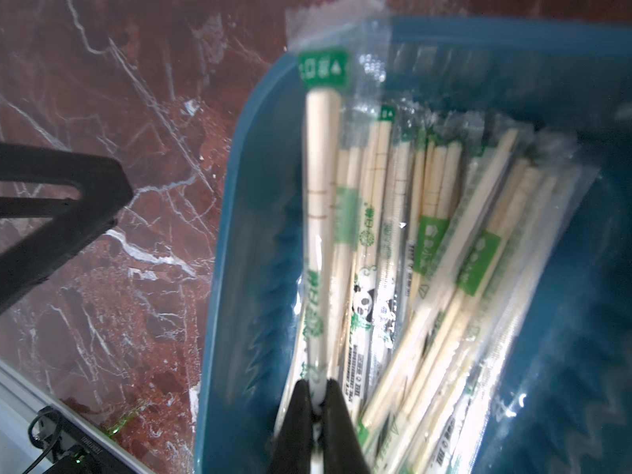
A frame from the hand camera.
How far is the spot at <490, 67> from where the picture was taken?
That's 7.8 centimeters.
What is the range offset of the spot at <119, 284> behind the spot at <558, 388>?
The gap is 12.7 centimeters.
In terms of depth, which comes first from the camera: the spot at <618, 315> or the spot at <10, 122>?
The spot at <618, 315> is in front.
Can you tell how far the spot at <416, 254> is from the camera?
It's about 13.1 centimeters away.
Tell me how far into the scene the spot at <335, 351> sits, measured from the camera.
Roughly 15.3 centimeters.
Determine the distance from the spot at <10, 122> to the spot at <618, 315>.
48.3 centimeters
